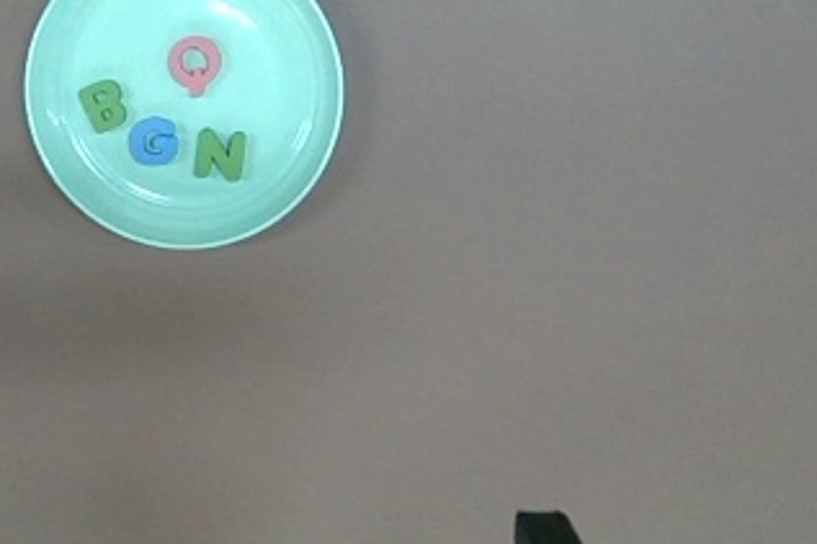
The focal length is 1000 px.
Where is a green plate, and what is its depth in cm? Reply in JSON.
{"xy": [310, 37], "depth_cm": 62.3}
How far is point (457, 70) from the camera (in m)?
0.639
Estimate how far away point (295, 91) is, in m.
0.636
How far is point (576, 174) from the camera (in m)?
0.648
